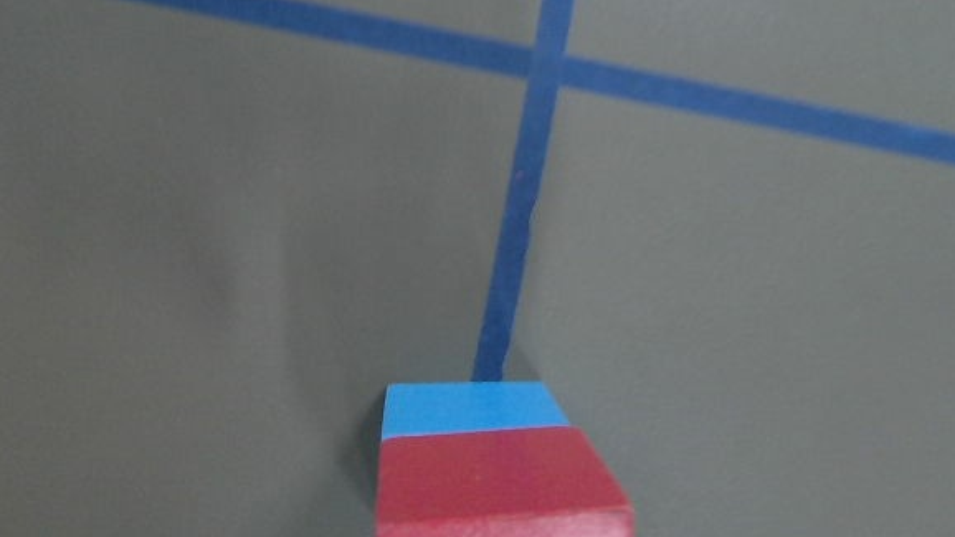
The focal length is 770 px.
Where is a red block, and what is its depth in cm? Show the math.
Pixel: (498, 516)
Opposite edges: (377, 516), (631, 516)
Apparent span = 631 - 377 = 254 px
Real span ≈ 4.9 cm
Distance from the camera = focal length * real span / apparent span = 770 * 4.9 / 254 = 14.9 cm
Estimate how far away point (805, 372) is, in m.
0.250
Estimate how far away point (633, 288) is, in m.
0.244
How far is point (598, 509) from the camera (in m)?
0.147
